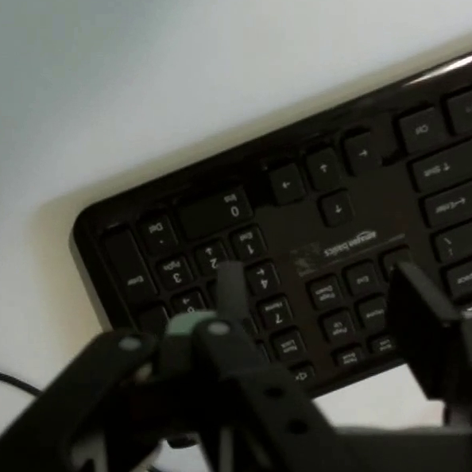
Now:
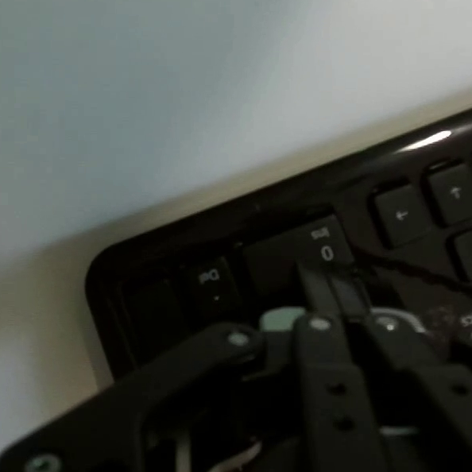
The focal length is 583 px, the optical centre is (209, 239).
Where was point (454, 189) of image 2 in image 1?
[323, 166]
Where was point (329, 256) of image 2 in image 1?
[236, 213]
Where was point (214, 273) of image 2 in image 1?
[159, 226]
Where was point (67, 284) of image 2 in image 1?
[61, 229]
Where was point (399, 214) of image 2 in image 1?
[284, 184]
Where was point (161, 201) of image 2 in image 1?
[123, 171]
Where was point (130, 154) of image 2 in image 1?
[99, 139]
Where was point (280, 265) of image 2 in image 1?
[203, 219]
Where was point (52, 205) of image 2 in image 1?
[46, 175]
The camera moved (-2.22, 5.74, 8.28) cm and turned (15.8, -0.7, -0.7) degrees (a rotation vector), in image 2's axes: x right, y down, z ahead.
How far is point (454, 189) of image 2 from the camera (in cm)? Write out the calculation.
Same point in image 1: (323, 166)
Lens distortion: small
Corrected for the turn = (323, 166) rotated by (-15.8, 0.7, 0.7) degrees = (331, 329)
Shift in y = 329 − 189 = 140 px
Pixels from centre = 329 − 239 = 90 px
Depth = (focal length × move down − pixels from centre × move ahead) ÷ shift = (583 × 5.74 − 90 × 8.28) ÷ 140 = (3346.42 − 745.2) ÷ 140 = 2601.22 ÷ 140 = 18.6 cm
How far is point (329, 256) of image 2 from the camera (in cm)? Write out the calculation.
Same point in image 1: (236, 213)
Lens distortion: small
Corrected for the turn = (236, 213) rotated by (-15.8, 0.7, 0.7) degrees = (243, 377)
Shift in y = 377 − 256 = 121 px
Pixels from centre = 377 − 239 = 138 px
Depth = (focal length × move down − pixels from centre × move ahead) ÷ shift = (583 × 5.74 − 138 × 8.28) ÷ 121 = (3346.42 − 1142.64) ÷ 121 = 2203.78 ÷ 121 = 18.2 cm
